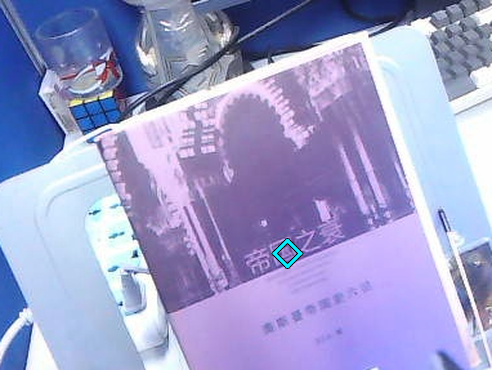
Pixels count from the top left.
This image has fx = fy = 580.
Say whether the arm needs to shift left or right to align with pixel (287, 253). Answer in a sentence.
I'd say right.
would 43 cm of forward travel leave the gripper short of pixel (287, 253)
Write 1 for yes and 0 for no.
0
